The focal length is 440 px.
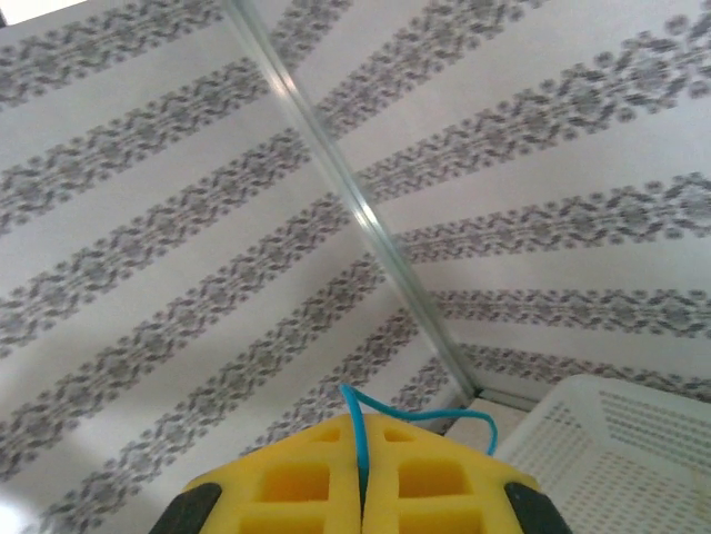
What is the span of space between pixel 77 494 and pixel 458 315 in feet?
2.209

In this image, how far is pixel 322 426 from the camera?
0.083m

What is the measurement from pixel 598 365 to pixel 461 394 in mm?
347

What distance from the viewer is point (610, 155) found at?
44.5cm

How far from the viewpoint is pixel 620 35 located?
1.237 feet

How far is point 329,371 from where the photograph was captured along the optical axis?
80.4cm

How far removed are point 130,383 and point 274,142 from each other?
17.77 inches

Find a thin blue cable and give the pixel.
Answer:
(444,416)

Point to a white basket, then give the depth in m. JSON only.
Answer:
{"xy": [623, 444], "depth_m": 0.603}

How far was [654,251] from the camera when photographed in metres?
0.472

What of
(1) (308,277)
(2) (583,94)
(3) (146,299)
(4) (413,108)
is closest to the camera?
(2) (583,94)

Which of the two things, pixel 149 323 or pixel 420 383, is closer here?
pixel 149 323

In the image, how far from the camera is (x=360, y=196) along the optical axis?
0.815m

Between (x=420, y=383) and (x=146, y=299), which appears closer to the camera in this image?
(x=146, y=299)

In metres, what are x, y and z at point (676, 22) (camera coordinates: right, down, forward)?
(0.256, -0.198, 0.346)

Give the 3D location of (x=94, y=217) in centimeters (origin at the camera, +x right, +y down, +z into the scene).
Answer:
(-37.8, -7.9, 62.9)

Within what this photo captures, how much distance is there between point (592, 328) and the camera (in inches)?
23.86

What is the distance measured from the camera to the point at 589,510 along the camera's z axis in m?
0.562

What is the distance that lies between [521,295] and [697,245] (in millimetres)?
262
